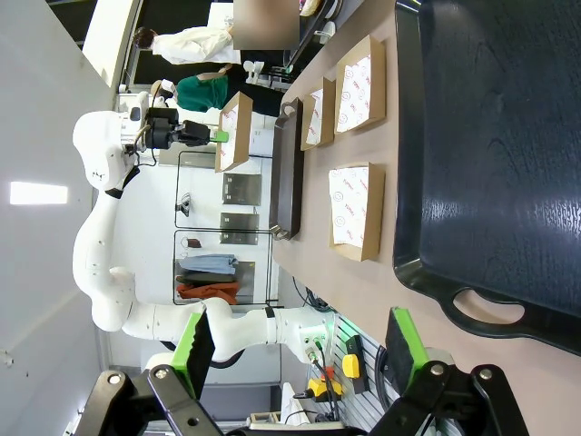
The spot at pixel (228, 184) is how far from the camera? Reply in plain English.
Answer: It's roughly 4203 millimetres from the lens.
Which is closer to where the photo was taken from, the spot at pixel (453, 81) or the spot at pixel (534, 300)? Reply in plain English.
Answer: The closer one is the spot at pixel (534, 300).
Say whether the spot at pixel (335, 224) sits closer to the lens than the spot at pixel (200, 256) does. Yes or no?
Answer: yes
